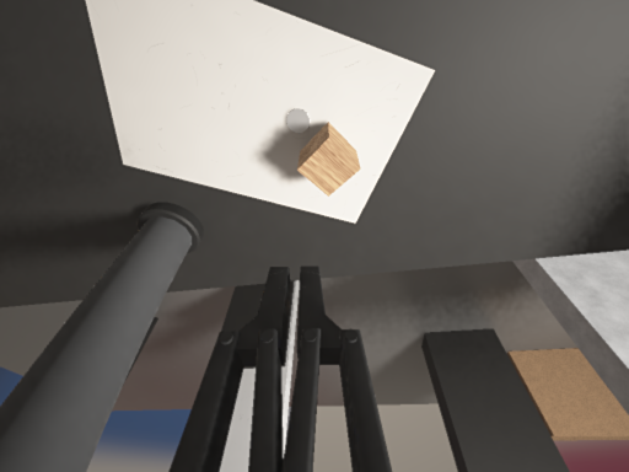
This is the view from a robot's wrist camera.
Comparing distances from the fingertips to the coin at (297,121) and to the cube at (328,160), the shorter one belongs to the cube.
In this image, the point at (313,123) sits on the gripper's right.
Compared with the fingertips, the point at (366,53) sits off to the side by 6 cm to the right.
To line up with the point at (495,224), the gripper must shift right.
